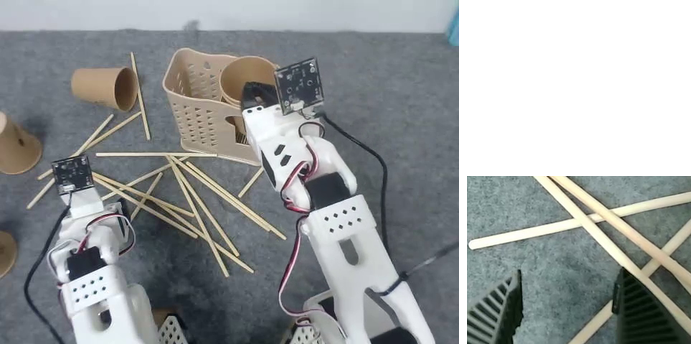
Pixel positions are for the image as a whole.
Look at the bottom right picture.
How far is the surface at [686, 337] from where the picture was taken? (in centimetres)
It's roughly 9 centimetres from the lens.
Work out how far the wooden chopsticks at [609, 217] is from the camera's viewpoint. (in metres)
Close to 0.16 metres.
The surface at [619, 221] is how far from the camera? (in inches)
6 inches or so.
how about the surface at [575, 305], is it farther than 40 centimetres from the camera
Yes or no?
no
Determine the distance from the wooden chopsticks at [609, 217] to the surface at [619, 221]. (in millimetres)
Just about 5 millimetres.
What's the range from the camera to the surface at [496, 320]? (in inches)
I'd estimate 4 inches.
